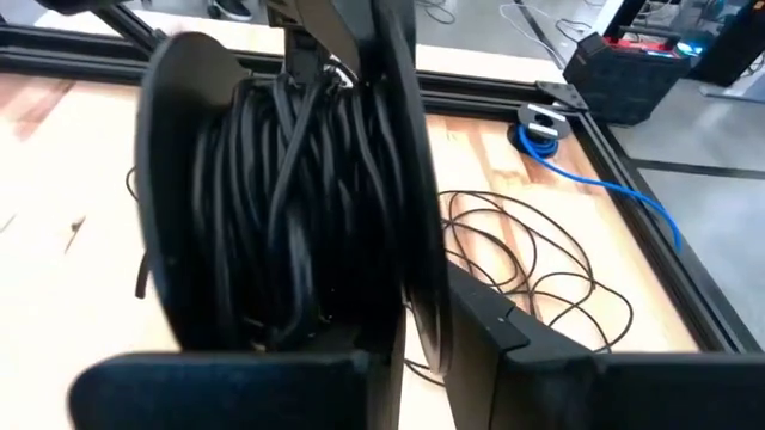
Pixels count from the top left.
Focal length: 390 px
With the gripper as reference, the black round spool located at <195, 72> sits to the left.
